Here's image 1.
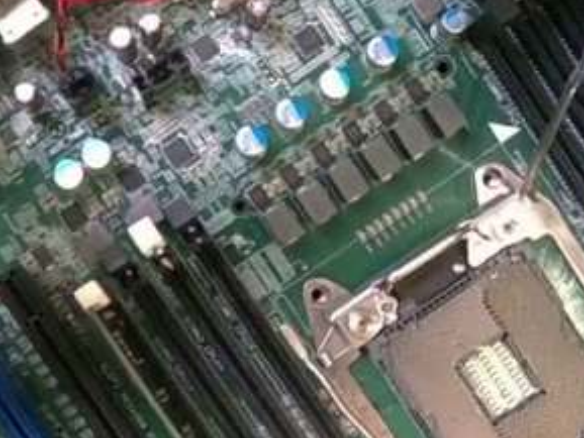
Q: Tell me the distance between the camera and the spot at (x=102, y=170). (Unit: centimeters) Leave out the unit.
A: 21.7
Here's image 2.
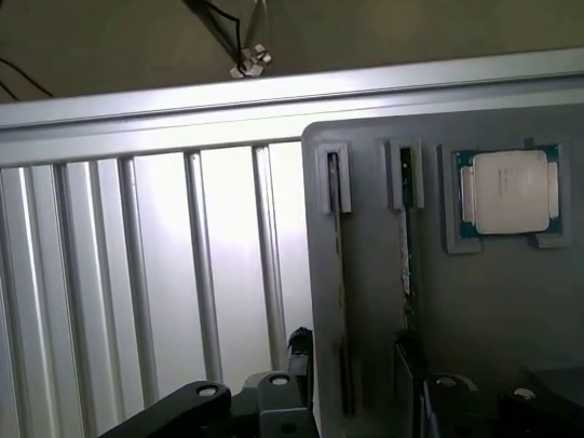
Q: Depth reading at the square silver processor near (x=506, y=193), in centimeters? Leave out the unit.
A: 20.9
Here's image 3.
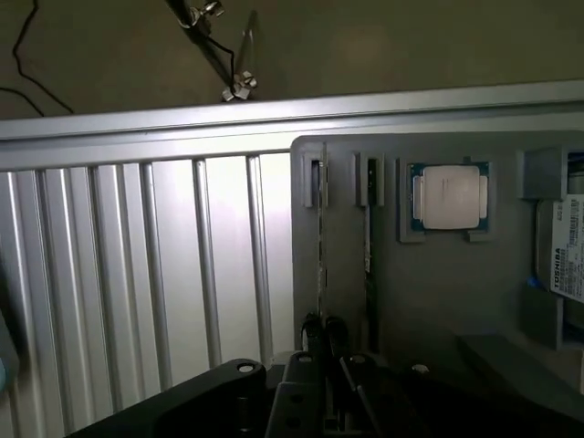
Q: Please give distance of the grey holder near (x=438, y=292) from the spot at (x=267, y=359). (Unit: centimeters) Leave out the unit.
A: 13.3
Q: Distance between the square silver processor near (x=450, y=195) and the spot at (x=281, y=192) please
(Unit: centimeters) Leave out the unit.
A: 11.4
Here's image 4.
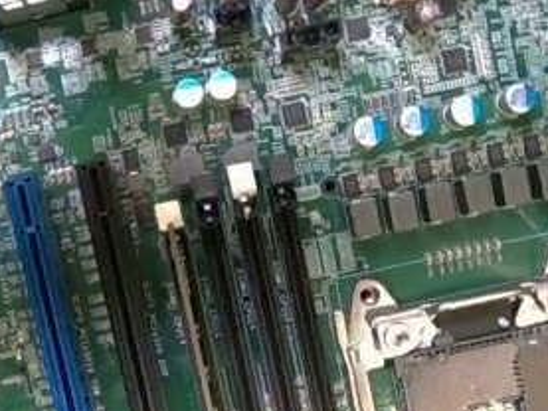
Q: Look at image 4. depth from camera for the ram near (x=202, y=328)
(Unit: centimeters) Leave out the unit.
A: 21.8
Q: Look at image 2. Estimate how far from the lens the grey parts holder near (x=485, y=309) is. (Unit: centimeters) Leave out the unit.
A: 22.5
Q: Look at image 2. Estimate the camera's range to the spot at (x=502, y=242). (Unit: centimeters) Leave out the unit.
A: 22.1
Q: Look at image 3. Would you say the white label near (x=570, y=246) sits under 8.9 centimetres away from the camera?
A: No.
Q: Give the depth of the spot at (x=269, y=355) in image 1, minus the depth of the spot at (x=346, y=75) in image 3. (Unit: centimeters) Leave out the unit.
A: -90.2
